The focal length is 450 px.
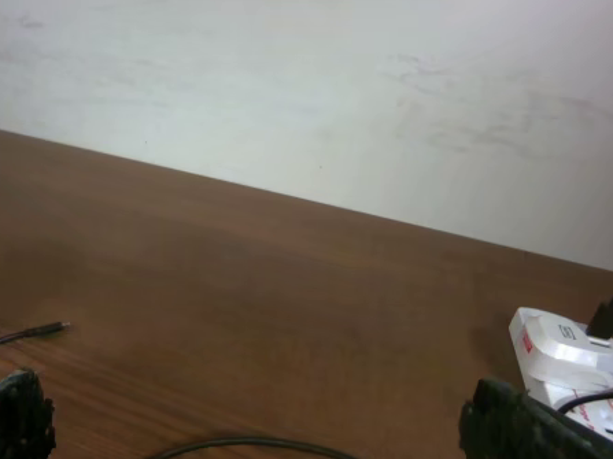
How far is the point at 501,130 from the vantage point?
21.97 inches

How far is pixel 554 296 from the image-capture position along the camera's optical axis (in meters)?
0.521

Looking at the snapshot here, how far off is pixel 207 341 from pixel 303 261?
0.169 meters

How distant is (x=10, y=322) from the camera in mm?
327

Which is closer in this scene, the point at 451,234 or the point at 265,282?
the point at 265,282

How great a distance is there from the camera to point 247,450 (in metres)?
0.274

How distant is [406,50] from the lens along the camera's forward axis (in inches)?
21.22

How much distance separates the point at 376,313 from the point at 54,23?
0.590 m

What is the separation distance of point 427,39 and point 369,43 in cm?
6.5

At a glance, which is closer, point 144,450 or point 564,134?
point 144,450

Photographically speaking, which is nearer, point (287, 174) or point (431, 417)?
point (431, 417)

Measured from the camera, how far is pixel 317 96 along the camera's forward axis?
58.0 cm

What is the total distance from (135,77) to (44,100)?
0.168m

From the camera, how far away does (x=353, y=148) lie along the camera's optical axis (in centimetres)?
60.0

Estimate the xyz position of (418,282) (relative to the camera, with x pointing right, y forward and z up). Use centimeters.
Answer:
(12.0, 49.5, -5.8)

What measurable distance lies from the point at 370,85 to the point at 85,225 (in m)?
0.379

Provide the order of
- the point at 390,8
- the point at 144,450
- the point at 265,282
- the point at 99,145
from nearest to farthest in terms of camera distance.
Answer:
the point at 144,450
the point at 265,282
the point at 390,8
the point at 99,145

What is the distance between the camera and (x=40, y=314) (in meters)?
0.341

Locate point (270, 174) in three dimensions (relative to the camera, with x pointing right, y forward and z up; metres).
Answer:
(-0.052, 0.636, 0.078)

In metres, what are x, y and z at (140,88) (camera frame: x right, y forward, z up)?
(-0.238, 0.617, 0.203)

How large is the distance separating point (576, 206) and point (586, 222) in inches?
1.01

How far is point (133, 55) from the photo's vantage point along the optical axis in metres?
0.600

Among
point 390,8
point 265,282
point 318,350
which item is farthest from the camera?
point 390,8
